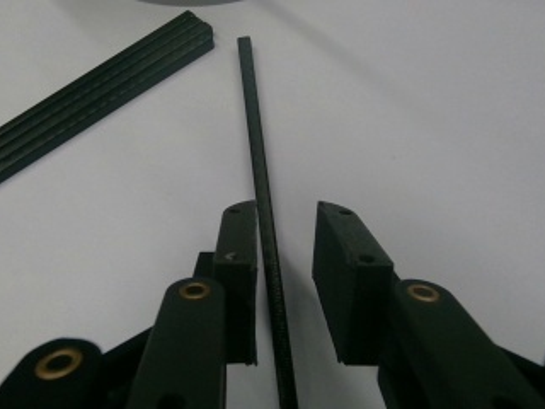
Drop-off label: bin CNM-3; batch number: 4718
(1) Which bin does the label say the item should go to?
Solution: Bin CNM-3
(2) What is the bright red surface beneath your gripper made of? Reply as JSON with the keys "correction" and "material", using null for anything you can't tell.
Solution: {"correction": "The surface is not bright red; it is a pale, whitish colour.", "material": null}
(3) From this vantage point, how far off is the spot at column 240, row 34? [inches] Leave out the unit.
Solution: 7.0
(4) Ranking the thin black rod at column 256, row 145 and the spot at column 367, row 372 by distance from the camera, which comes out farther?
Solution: thin black rod at column 256, row 145
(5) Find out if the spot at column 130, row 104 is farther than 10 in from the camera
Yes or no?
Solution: No.
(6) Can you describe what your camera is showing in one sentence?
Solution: My two dark gripper fingers are open above a pale surface, with a thin dark rod running between them and a dark, ridged long object lying at the upper left.
